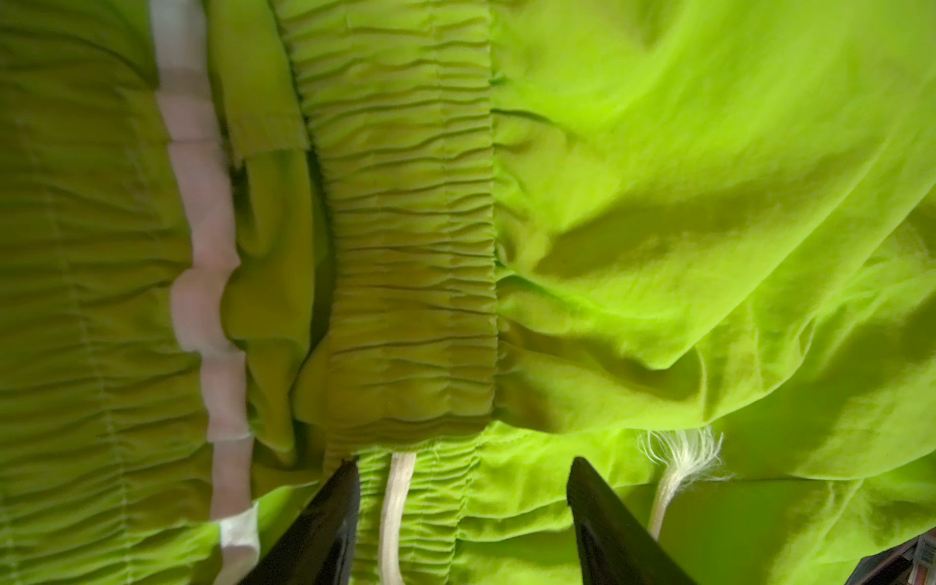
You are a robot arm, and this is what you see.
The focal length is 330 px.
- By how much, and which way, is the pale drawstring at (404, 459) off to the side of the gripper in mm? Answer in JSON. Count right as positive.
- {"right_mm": -16}
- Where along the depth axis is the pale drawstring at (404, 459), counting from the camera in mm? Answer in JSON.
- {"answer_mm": 94}
